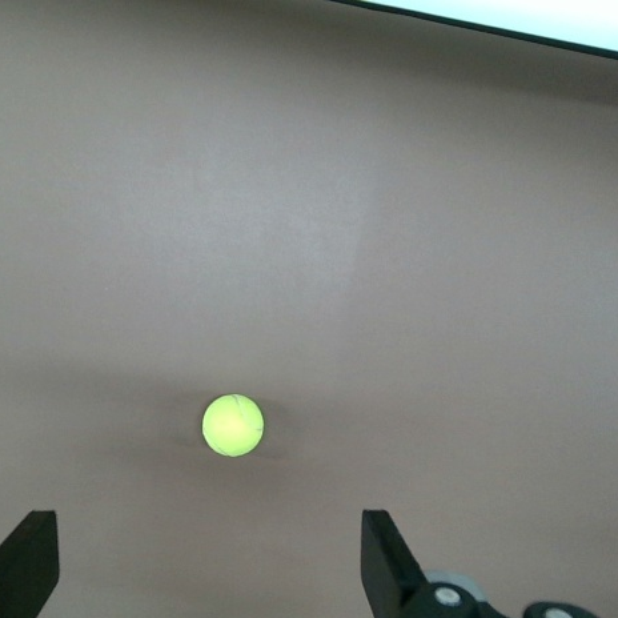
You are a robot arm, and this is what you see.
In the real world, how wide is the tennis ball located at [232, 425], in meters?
Roughly 0.06 m

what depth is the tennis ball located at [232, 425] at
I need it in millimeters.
Roughly 539 mm

